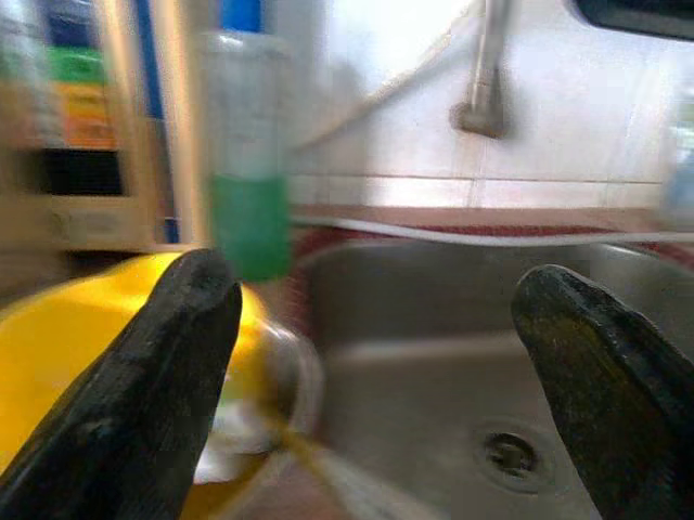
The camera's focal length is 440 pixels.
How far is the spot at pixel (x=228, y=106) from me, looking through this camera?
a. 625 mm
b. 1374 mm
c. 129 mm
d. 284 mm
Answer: d.
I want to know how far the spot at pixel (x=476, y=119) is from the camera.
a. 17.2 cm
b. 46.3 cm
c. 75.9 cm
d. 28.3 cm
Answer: b.
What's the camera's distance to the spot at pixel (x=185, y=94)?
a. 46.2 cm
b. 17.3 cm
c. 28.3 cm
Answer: c.
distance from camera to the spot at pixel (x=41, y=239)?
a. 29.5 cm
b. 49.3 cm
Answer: a.
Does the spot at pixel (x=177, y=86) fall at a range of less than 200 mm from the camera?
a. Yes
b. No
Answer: b.
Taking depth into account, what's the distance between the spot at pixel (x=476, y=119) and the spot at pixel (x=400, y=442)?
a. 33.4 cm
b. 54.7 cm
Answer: a.
